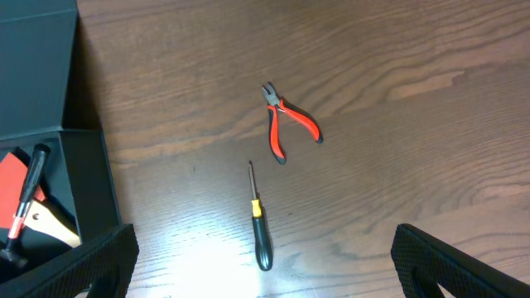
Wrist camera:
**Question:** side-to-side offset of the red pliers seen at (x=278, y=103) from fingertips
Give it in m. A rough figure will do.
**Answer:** 0.02 m right

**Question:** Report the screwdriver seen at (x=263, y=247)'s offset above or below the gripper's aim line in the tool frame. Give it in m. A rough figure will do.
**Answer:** 0.21 m down

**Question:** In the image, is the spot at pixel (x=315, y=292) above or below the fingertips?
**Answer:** below

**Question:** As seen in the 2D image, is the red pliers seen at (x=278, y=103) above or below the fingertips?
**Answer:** above

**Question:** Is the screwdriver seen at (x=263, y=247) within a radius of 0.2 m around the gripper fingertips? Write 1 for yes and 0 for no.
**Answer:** 0

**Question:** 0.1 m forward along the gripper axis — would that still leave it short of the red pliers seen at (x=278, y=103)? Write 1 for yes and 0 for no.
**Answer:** 1

